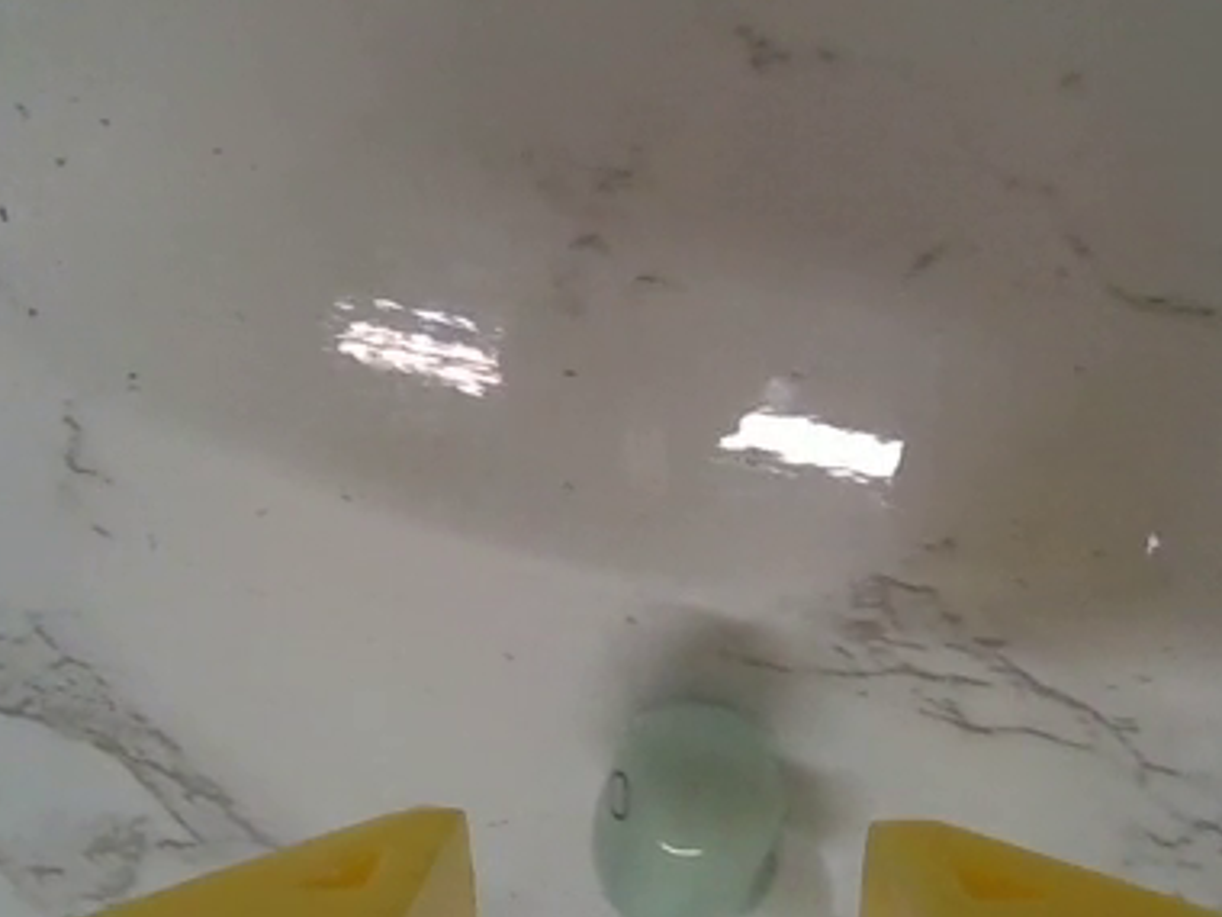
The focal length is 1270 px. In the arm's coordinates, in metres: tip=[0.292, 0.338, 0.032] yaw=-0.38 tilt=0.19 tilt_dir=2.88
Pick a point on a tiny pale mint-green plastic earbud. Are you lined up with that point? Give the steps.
Tiny pale mint-green plastic earbud: pixel (686, 828)
Spot straight below the gripper: (709, 702)
Offset right in the image ≈ -0.001 m
Offset up in the image ≈ -0.009 m
Image right, in the arm's axes = (cos(yaw), sin(yaw)) = (cos(-0.38), sin(-0.38)) = (0.929, -0.371)
Image up, in the arm's axes = (-sin(yaw), cos(yaw)) = (0.371, 0.929)
Move = offset right × image right + offset up × image up = -0.001 × (0.929, -0.371) + (-0.009) × (0.371, 0.929) = (-0.004, -0.008) m
New position = tip + move = (0.292, 0.338) + (-0.004, -0.008) = (0.288, 0.330) m
Length of the move = √((-0.004)² + (-0.008)²) = 0.009 m
Lined up (within 0.02 m)? 0.009 < 0.02, so yes
